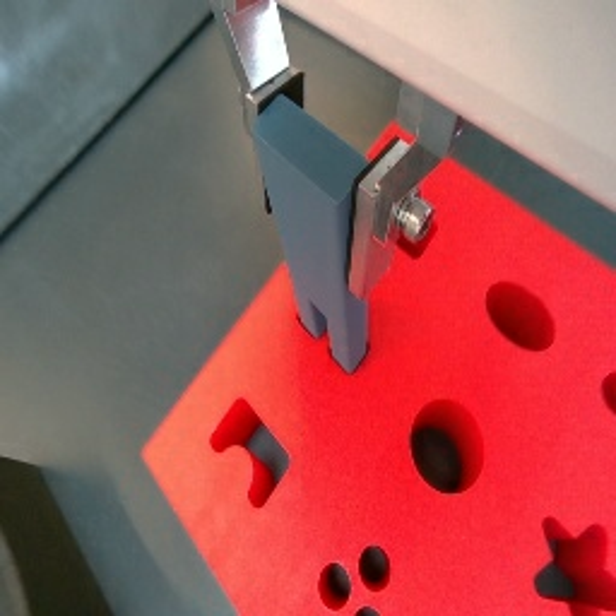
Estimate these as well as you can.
The z-distance from the camera to the spot at pixel (439, 431) is 23 centimeters.
Between the spot at pixel (73, 42) and the spot at pixel (482, 366), the one more in the foreground is the spot at pixel (482, 366).
The spot at pixel (217, 518) lies at roughly 19 centimeters from the camera.
